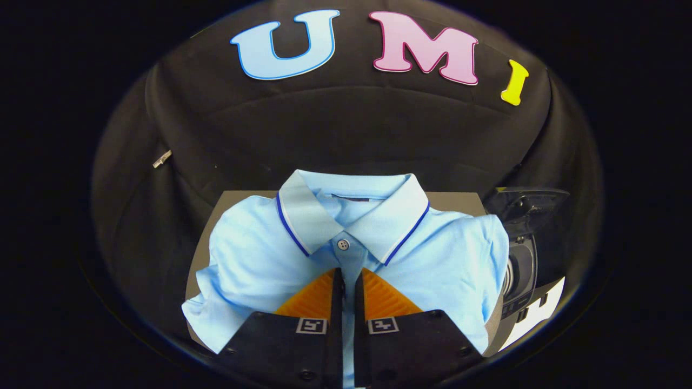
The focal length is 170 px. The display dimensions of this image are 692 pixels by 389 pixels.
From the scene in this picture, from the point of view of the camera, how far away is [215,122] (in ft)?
1.415

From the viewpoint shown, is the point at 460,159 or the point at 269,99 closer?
the point at 269,99

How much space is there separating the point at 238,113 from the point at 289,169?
349mm

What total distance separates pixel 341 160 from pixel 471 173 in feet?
2.214

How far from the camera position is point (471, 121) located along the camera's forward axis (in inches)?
19.55

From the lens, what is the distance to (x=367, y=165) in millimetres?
705

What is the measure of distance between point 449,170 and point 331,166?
55.9 cm

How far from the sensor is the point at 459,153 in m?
0.643

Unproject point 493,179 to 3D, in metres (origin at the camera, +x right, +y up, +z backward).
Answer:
(0.866, 0.120, -0.785)

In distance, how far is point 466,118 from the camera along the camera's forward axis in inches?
19.18

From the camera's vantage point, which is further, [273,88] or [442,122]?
[442,122]

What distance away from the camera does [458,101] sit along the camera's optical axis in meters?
0.433

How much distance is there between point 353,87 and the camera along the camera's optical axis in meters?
0.421

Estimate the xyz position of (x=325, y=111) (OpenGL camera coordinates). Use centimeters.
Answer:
(-8.2, 31.3, -48.6)

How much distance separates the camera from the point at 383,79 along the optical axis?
39.6 cm

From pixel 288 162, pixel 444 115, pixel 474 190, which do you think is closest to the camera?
pixel 444 115

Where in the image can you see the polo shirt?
(254, 259)

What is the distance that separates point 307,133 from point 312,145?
6.0cm
